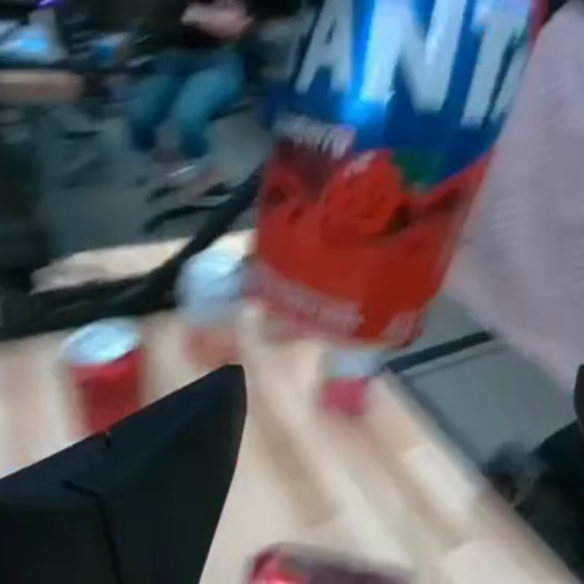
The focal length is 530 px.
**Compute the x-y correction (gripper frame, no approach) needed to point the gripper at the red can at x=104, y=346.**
Shift 23.3cm to the left and 13.7cm down.

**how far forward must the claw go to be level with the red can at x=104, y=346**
Around 30.9cm to go.

